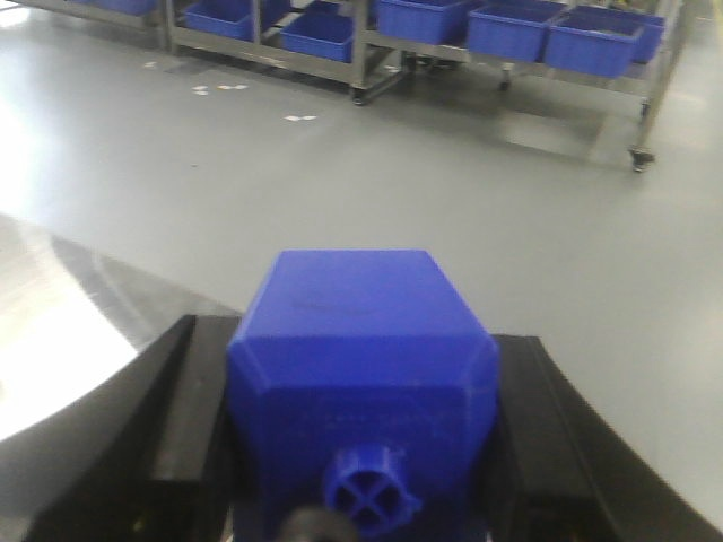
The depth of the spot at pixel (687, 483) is 1.16 m.
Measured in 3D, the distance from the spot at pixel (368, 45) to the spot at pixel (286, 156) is 0.85 m.
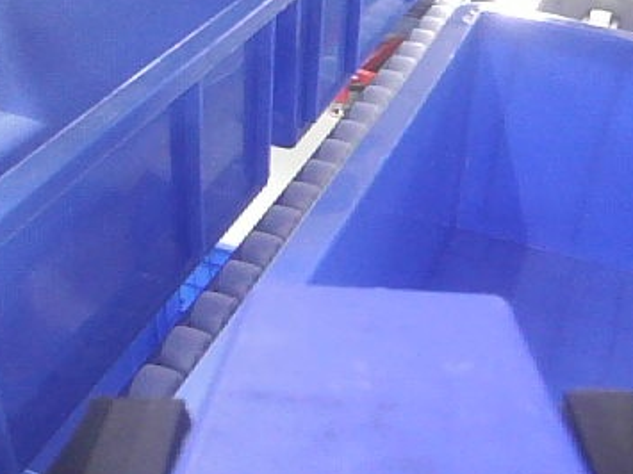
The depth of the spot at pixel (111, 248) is 0.47 m.
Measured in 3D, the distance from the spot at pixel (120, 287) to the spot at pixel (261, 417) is 0.41 m.
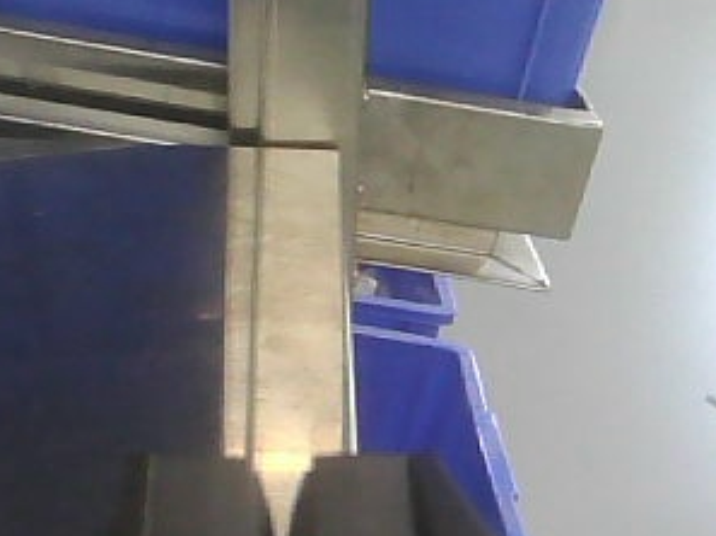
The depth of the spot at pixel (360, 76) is 0.55 m.
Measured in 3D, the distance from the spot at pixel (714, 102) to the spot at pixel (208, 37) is 2.08 m.
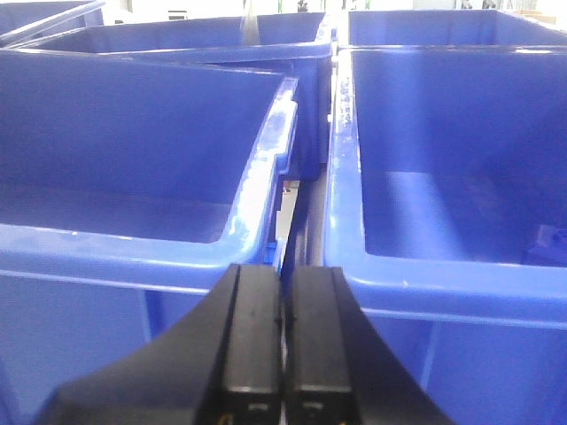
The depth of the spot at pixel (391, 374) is 0.07 m.
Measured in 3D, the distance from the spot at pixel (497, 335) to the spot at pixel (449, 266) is 0.05 m.
